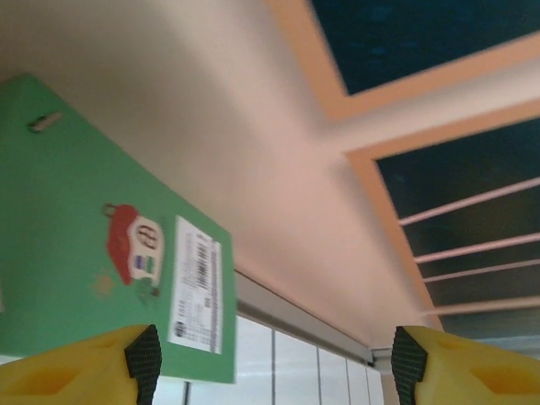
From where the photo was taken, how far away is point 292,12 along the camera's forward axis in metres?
0.11

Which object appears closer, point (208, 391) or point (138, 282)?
point (138, 282)

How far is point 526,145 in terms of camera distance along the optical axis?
6.25 inches

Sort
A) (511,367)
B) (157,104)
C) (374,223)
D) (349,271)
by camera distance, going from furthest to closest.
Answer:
(349,271)
(374,223)
(157,104)
(511,367)

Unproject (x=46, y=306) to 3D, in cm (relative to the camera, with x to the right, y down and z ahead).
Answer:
(-6.9, 3.2, 11.1)

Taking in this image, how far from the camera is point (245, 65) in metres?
0.12

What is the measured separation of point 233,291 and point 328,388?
0.22 metres

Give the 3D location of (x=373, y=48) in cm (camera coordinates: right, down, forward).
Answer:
(3.3, -4.9, 11.7)

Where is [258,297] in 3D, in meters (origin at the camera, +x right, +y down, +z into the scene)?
(-0.008, 0.073, 0.279)

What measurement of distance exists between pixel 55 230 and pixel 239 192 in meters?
0.09

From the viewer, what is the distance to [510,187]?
0.622 feet

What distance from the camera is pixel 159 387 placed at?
0.547ft

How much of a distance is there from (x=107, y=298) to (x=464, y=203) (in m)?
0.19

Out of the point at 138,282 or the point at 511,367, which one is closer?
the point at 511,367

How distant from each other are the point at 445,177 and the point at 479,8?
90mm

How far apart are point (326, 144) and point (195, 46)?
0.221ft

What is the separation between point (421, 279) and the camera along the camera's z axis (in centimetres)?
31.9

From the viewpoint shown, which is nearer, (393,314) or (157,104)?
(157,104)

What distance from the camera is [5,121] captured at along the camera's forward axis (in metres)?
0.11

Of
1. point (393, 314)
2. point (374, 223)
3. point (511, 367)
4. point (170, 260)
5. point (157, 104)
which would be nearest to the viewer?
point (511, 367)

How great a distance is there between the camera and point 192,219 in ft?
0.64

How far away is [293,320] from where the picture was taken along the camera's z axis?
0.33 m

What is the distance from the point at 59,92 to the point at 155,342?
96 mm
